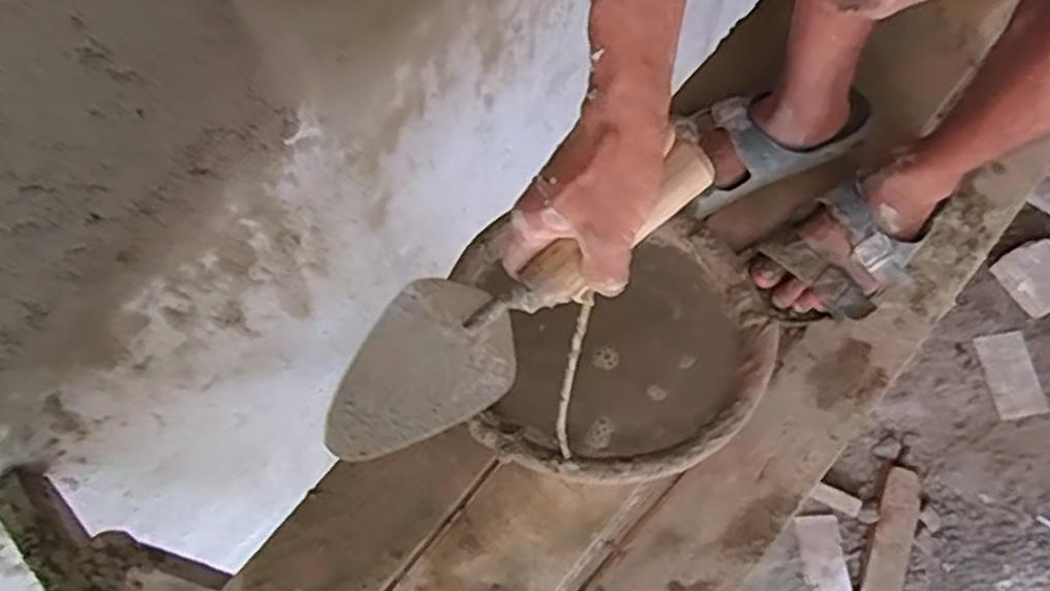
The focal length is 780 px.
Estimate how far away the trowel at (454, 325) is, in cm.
47.1
